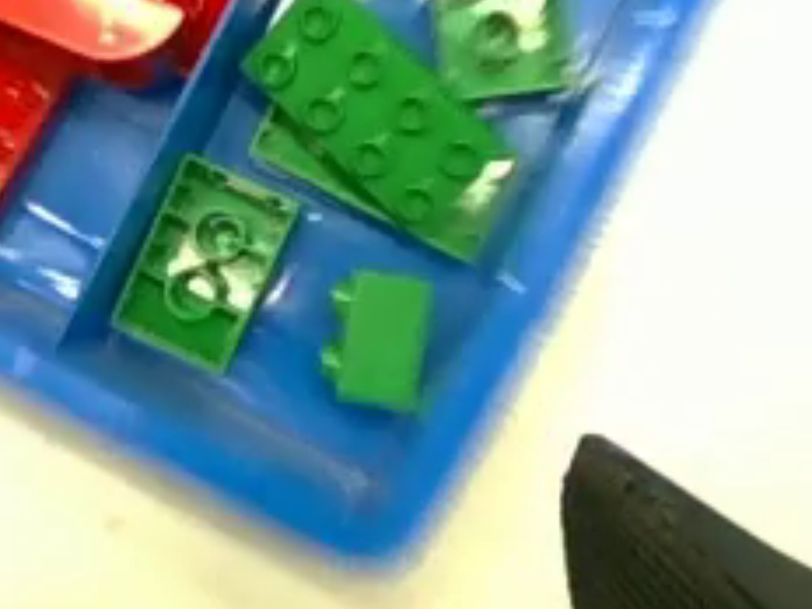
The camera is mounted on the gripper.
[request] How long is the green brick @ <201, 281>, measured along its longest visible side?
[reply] 1.9 inches
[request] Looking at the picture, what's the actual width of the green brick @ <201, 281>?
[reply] 1.3 inches
